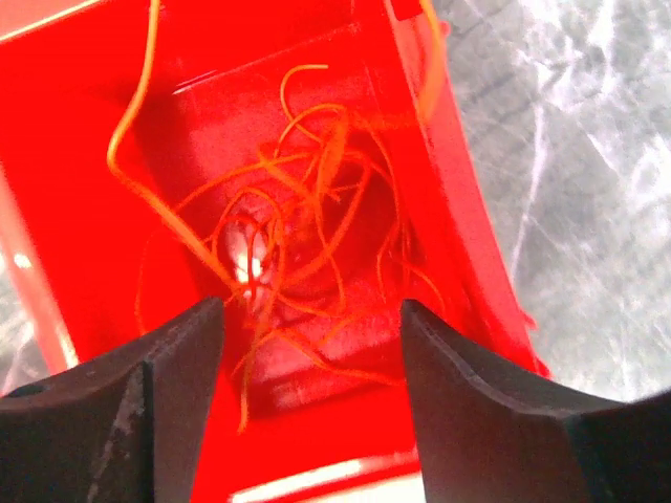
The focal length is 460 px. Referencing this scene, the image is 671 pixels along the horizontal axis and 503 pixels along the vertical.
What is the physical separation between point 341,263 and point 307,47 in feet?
0.280

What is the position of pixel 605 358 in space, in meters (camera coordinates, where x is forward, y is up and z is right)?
(0.189, -0.044, 0.111)

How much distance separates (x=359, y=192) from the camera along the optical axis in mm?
181

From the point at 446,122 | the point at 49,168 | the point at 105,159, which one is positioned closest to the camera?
the point at 446,122

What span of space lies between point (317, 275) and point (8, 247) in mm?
107

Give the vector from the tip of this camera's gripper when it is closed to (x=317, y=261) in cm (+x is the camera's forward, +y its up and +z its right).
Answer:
(3.8, 1.4, 0.1)

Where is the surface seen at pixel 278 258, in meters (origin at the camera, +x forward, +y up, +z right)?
(0.188, -0.003, -0.024)

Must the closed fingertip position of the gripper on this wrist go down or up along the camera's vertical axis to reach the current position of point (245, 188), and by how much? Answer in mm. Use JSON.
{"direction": "up", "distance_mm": 44}

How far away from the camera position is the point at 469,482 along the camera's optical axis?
7.8cm

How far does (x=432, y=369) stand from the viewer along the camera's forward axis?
4.10 inches

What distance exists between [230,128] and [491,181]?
0.106 meters

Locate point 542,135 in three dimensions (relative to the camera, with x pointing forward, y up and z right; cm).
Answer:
(17.7, 4.5, 8.0)

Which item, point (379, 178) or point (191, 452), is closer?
point (191, 452)

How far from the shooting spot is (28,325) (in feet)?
0.663

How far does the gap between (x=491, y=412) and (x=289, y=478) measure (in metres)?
0.113

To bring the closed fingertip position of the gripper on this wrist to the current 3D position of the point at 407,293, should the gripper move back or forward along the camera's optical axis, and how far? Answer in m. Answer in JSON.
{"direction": "forward", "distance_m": 0.037}

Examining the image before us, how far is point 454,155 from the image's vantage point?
0.339 feet

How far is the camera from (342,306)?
19.0 centimetres

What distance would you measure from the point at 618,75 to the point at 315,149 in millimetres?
118

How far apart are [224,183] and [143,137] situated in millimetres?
38

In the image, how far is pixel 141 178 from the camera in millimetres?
175

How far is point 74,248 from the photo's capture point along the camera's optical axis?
0.128m

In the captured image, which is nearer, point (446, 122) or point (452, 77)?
point (446, 122)

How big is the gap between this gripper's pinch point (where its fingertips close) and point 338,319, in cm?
4.4

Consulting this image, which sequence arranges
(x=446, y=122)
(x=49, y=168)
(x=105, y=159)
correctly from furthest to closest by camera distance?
(x=105, y=159) → (x=49, y=168) → (x=446, y=122)

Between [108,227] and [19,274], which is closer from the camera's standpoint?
[19,274]

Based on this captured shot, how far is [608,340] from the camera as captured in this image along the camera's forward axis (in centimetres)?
18.8
